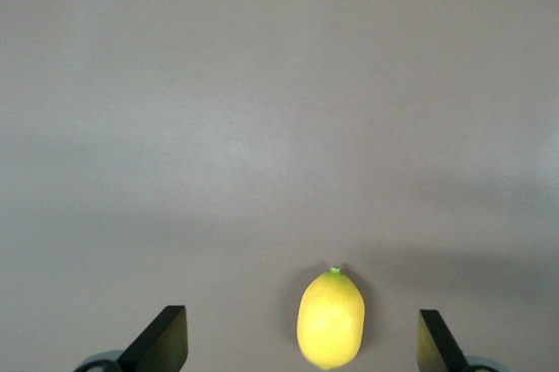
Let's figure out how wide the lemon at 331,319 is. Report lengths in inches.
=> approximately 2.5 in
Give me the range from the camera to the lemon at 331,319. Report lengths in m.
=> approximately 0.348 m
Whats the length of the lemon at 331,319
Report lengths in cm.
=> approximately 9.2 cm
